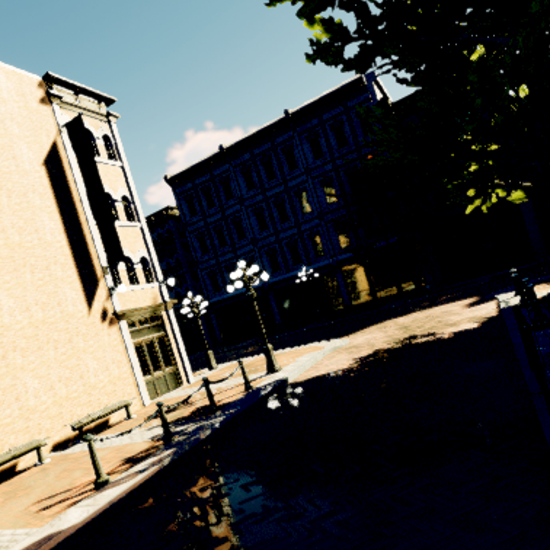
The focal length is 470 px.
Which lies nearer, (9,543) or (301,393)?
(9,543)

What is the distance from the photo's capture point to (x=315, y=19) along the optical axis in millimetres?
7649

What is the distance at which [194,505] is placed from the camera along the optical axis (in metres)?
5.74

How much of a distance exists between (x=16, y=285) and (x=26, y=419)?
372cm

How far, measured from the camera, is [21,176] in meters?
13.5

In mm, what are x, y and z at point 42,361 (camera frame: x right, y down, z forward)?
(-6511, 2417, 12037)

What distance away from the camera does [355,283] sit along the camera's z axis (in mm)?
31397

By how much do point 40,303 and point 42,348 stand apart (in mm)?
1346

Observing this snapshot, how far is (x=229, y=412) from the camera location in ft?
34.0

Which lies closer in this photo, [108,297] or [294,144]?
[108,297]

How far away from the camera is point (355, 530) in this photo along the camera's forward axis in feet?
14.0

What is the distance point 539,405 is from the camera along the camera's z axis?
5968 millimetres

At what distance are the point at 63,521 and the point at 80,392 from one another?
24.7 ft

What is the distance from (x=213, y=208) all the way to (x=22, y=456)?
86.8ft

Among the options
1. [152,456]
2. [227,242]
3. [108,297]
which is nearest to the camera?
[152,456]

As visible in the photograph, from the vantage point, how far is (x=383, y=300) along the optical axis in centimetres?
3083

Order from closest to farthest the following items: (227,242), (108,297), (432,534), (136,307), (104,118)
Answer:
(432,534)
(108,297)
(136,307)
(104,118)
(227,242)

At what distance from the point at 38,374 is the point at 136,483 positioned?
21.8ft

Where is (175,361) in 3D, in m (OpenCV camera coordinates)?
(-4.00, 3.46, 17.81)

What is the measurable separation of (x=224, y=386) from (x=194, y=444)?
6.35 metres

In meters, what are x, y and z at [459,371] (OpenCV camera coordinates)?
(3.36, 1.86, 9.20)

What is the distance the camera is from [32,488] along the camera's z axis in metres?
8.22

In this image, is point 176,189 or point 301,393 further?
point 176,189
